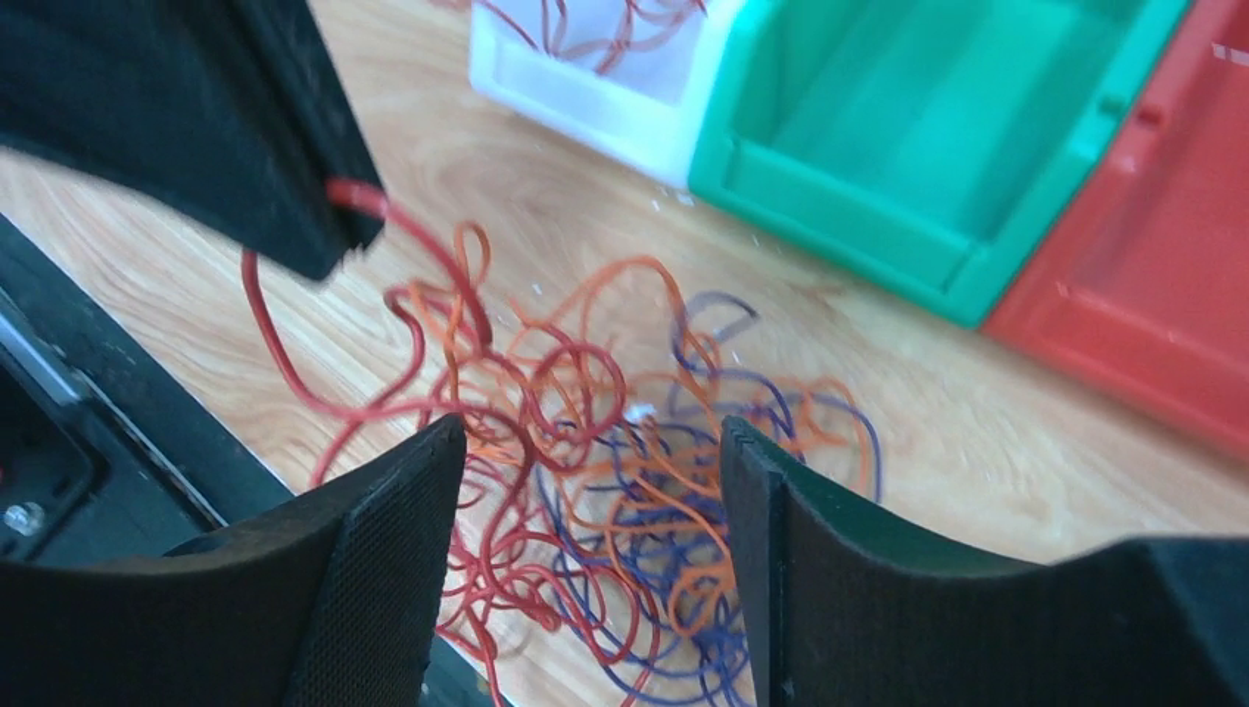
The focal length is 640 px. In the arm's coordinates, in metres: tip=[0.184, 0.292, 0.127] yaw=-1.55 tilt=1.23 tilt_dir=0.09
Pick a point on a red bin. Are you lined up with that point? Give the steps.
Red bin: at (1173, 295)
Spot straight below the gripper: (660, 497)
Offset right in the image ≈ 0.196 m
Offset up in the image ≈ 0.070 m
Image right, in the arm's axes = (cos(yaw), sin(yaw)) = (cos(-1.55), sin(-1.55)) = (0.021, -1.000)
Image up, in the arm's axes = (-sin(yaw), cos(yaw)) = (1.000, 0.021)
Move = offset right · image right + offset up · image up = 0.196 · (0.021, -1.000) + 0.070 · (1.000, 0.021) = (0.074, -0.195) m
New position = tip + move = (0.184, 0.292) + (0.074, -0.195) = (0.258, 0.097) m
Distance to move = √(0.074² + (-0.195)²) = 0.209 m
Lined up (within 0.02 m)? 0.209 ≥ 0.02, so no
